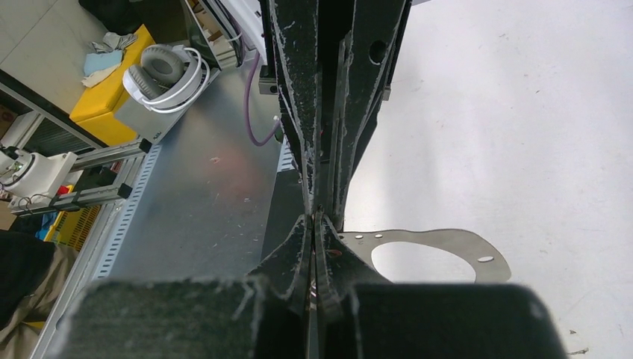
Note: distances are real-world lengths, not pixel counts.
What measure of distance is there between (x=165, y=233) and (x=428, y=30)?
609 millimetres

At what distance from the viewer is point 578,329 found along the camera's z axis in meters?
0.296

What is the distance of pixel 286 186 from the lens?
0.529m

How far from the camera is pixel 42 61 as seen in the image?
2.120 metres

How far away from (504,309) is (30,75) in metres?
2.822

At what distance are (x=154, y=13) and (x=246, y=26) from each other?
60.7 cm

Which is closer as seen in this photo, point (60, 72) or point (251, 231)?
point (251, 231)

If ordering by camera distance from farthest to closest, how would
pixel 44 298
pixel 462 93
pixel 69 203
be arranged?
pixel 44 298, pixel 69 203, pixel 462 93

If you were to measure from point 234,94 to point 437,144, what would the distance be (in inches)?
18.85

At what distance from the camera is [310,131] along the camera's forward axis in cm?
13.7

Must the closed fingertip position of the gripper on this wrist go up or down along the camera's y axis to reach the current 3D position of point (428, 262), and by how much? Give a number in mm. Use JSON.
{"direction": "down", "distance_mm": 77}

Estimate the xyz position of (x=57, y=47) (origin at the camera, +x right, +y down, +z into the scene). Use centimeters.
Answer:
(-179.9, -93.2, 221.3)

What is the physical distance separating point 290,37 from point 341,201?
7.2 centimetres

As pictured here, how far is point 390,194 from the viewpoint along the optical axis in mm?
446

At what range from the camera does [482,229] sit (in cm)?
37.3

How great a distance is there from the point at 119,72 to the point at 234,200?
219.0cm

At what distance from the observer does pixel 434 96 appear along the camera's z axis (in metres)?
0.502

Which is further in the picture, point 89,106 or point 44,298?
point 89,106

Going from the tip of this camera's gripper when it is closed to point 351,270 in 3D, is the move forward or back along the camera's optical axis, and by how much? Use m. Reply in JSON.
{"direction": "back", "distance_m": 0.067}

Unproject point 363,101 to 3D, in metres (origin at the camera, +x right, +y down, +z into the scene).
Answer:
(0.019, -0.034, 0.135)

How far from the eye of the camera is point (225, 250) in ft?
1.681

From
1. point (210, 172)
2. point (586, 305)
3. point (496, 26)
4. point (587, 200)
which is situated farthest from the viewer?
point (210, 172)

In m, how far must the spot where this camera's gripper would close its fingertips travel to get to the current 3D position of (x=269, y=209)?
0.377

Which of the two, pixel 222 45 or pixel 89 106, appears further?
pixel 89 106

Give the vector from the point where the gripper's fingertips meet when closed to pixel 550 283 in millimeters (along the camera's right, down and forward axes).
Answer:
(237, 85, 172)

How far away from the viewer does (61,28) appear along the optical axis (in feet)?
7.373

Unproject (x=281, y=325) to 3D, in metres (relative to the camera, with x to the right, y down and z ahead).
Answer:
(-0.005, 0.020, 0.046)
